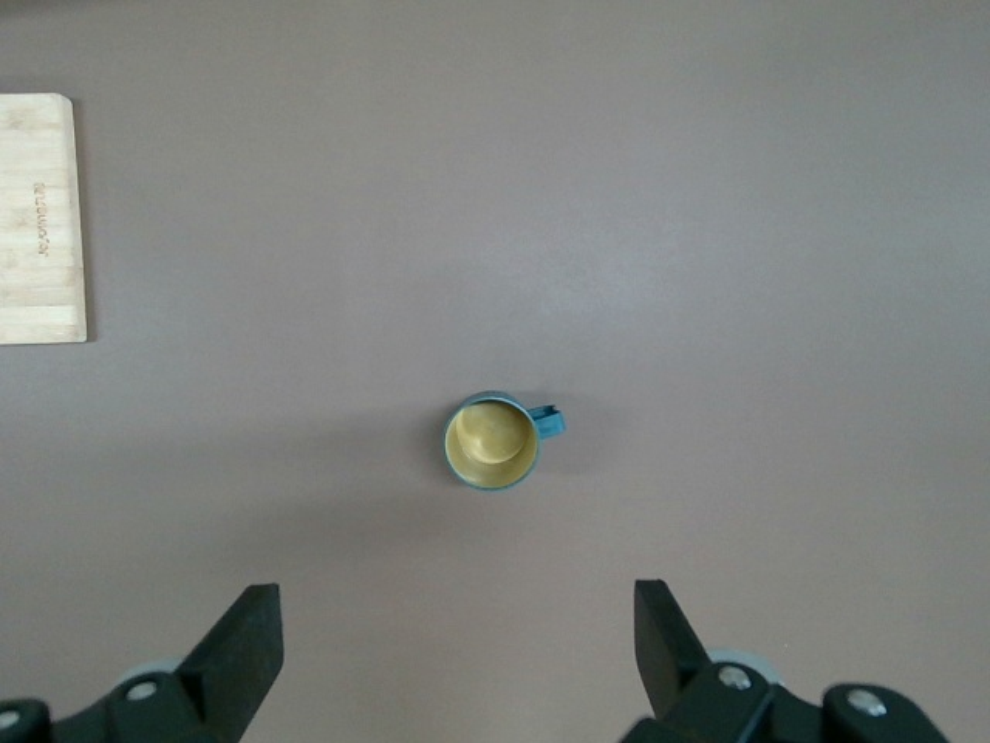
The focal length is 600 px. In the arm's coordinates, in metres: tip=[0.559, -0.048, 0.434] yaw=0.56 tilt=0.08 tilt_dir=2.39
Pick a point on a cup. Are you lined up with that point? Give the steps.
Cup: at (492, 434)
Going straight down, the gripper lands at: (492, 418)
Error right in the picture ≈ -0.001 m
Error up in the picture ≈ -0.016 m
Picture right, in the arm's axes = (cos(yaw), sin(yaw)) = (cos(0.56), sin(0.56)) = (0.847, 0.531)
Picture up, in the arm's axes = (-sin(yaw), cos(yaw)) = (-0.531, 0.847)
Move = error right · picture right + error up · picture up = -0.001 · (0.847, 0.531) + (-0.016) · (-0.531, 0.847) = (0.008, -0.014) m
New position = tip + move = (0.559, -0.048) + (0.008, -0.014) = (0.567, -0.062) m
Length of the move = √(0.008² + (-0.014)²) = 0.016 m
Lined up (within 0.02 m)? 0.016 < 0.02, so yes
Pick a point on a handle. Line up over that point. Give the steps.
Handle: at (548, 418)
Going straight down, the gripper lands at: (492, 418)
Error right in the picture ≈ 0.053 m
Error up in the picture ≈ 0.000 m
Picture right, in the arm's axes = (cos(yaw), sin(yaw)) = (cos(0.56), sin(0.56)) = (0.847, 0.531)
Picture up, in the arm's axes = (-sin(yaw), cos(yaw)) = (-0.531, 0.847)
Move = error right · picture right + error up · picture up = 0.053 · (0.847, 0.531) + 0.000 · (-0.531, 0.847) = (0.045, 0.028) m
New position = tip + move = (0.559, -0.048) + (0.045, 0.028) = (0.604, -0.020) m
Length of the move = √(0.045² + 0.028²) = 0.053 m
Lined up already (within 0.02 m)? 0.053 ≥ 0.02, so no
